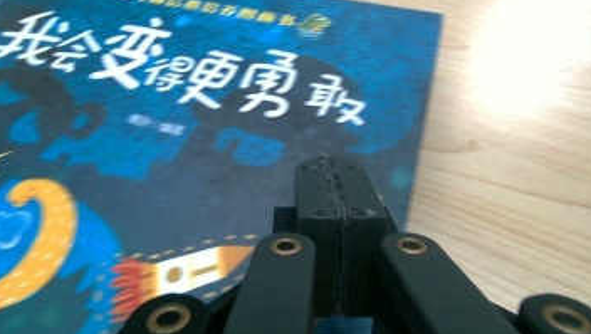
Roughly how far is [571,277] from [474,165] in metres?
0.05

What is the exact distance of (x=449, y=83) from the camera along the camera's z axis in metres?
0.18

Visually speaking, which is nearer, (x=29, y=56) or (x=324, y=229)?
(x=324, y=229)

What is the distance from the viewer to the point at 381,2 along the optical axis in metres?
0.21

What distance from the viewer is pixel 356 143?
129mm

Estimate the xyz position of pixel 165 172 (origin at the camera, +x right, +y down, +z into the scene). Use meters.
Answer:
(-0.046, 0.002, 0.128)

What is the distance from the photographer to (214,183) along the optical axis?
0.12m

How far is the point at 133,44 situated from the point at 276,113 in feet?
0.26

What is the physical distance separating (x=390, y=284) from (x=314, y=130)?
0.08 m

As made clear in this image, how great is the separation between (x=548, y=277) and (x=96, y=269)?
15.3 cm

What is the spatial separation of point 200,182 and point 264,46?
6.9 centimetres

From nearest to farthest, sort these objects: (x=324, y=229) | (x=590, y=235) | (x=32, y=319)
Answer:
(x=324, y=229), (x=32, y=319), (x=590, y=235)

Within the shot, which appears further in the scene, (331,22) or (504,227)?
(331,22)

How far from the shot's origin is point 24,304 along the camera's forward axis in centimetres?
10.8

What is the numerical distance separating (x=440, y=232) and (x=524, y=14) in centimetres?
14.3

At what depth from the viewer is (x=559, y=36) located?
189 millimetres

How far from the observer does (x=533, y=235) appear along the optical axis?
137 millimetres

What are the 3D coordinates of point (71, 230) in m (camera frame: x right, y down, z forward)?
(-0.074, 0.021, 0.119)

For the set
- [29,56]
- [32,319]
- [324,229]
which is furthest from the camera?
[29,56]

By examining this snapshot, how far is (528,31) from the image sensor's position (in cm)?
19.3

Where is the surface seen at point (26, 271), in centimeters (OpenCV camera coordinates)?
(-8.4, 3.3, 11.3)

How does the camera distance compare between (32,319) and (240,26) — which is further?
(240,26)

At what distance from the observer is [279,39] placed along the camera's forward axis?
0.16 m
